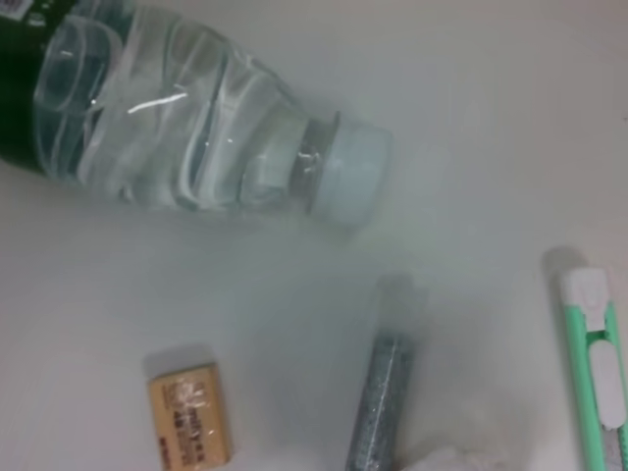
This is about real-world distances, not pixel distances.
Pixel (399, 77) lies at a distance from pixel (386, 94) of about 0.8 centimetres.
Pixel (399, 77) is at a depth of 22.0 centimetres.
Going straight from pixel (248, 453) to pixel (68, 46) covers 14.1 centimetres.
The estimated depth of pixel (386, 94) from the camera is 22.0 centimetres.
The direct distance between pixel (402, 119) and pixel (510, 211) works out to 5.1 centimetres.
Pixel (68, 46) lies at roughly 16.4 centimetres from the camera.
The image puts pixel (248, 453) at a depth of 20.6 centimetres.
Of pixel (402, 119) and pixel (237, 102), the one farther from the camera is pixel (402, 119).
